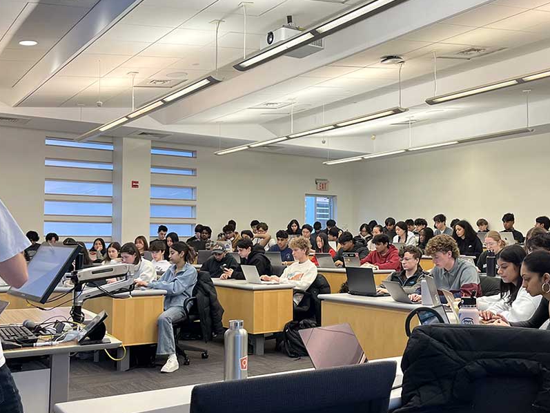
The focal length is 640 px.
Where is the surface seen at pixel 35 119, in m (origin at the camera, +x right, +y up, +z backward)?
(-4.35, 1.57, -11.60)

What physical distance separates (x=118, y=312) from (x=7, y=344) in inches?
133

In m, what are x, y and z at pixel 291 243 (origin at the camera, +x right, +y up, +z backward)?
(0.19, -0.43, -7.50)

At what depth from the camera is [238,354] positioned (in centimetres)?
200

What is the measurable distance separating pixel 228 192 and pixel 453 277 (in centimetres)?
1045

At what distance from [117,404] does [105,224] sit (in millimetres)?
12166

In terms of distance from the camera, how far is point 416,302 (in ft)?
16.4

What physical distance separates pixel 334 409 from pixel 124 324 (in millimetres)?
5138

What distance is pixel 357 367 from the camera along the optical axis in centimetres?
132

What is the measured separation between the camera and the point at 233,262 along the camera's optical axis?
7907mm

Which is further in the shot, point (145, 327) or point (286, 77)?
point (286, 77)

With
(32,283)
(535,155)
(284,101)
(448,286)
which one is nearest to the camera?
(32,283)

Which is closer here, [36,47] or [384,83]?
[36,47]

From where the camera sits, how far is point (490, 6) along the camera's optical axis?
21.1ft

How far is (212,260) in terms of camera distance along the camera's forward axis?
8.08 m

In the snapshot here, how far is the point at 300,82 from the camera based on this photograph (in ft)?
31.5

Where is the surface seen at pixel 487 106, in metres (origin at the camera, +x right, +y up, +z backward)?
(4.10, 1.92, -12.40)

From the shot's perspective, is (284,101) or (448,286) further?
(284,101)

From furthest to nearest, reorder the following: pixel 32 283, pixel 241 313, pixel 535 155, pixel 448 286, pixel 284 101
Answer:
1. pixel 535 155
2. pixel 284 101
3. pixel 241 313
4. pixel 448 286
5. pixel 32 283

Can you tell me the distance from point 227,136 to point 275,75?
4612 mm

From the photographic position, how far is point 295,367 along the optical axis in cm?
618

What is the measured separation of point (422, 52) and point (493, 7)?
1.91 meters

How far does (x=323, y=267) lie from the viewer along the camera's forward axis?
30.5 feet
